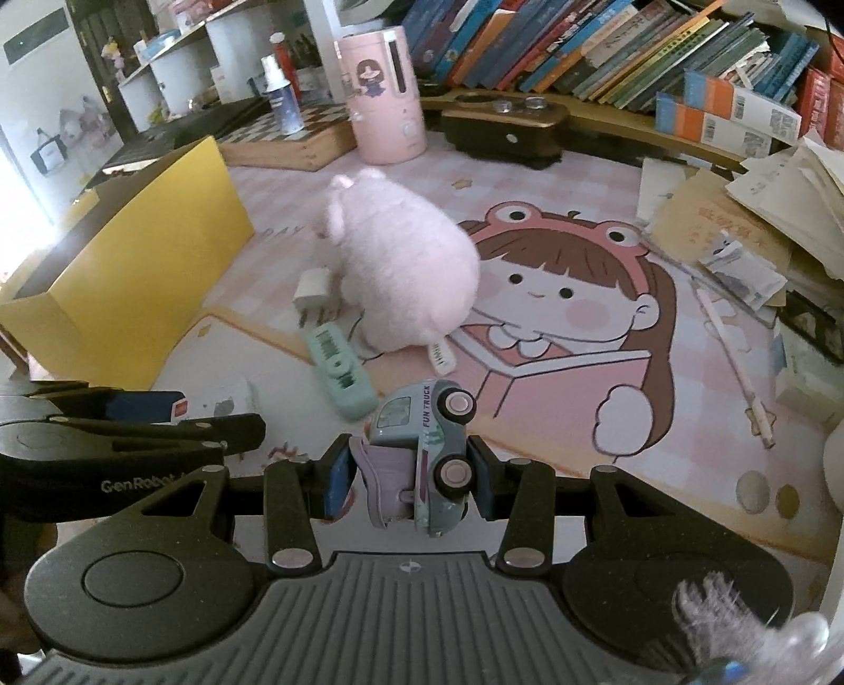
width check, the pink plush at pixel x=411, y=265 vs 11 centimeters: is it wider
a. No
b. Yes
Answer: a.
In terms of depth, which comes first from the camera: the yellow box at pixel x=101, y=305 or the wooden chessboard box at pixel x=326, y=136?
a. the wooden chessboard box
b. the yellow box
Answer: b.
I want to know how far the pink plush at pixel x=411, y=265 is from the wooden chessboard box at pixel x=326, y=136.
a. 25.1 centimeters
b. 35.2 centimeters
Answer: b.
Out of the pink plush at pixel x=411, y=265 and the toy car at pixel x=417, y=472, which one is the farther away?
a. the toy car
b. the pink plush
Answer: b.
